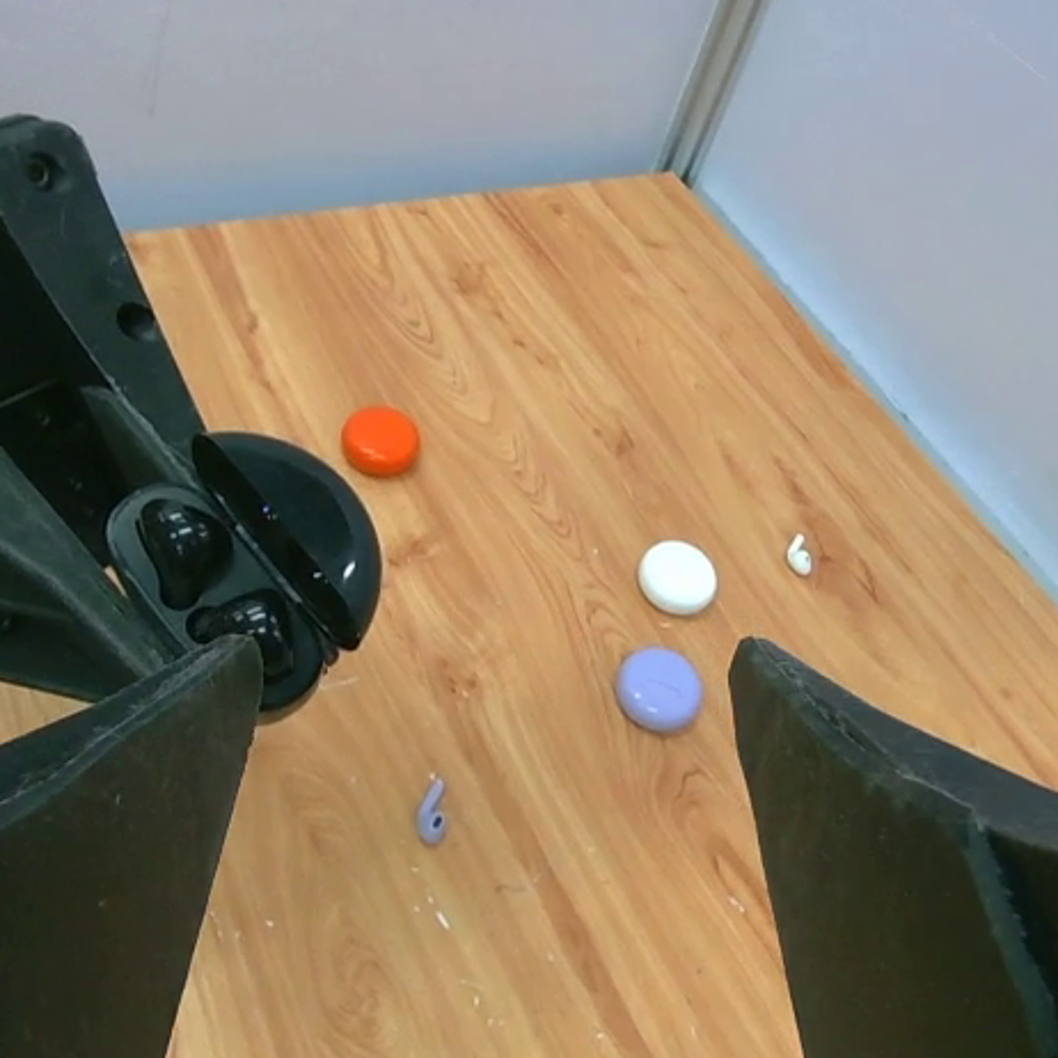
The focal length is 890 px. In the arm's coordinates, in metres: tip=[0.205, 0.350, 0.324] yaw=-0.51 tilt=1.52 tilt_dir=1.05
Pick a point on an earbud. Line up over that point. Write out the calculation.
Earbud: pixel (188, 548)
Spot straight below the gripper: (343, 1008)
Offset right in the picture ≈ -0.054 m
Offset up in the picture ≈ 0.019 m
Picture right, in the arm's axes = (cos(yaw), sin(yaw)) = (cos(-0.51), sin(-0.51)) = (0.873, -0.488)
Picture up, in the arm's axes = (-sin(yaw), cos(yaw)) = (0.488, 0.873)
Move = offset right × picture right + offset up × picture up = -0.054 × (0.873, -0.488) + 0.019 × (0.488, 0.873) = (-0.038, 0.043) m
Target = tip + move = (0.205, 0.350) + (-0.038, 0.043) = (0.167, 0.393) m
Distance to move = √((-0.038)² + 0.043²) = 0.057 m
Lined up to begin with (within 0.02 m)? 0.057 ≥ 0.02, so no
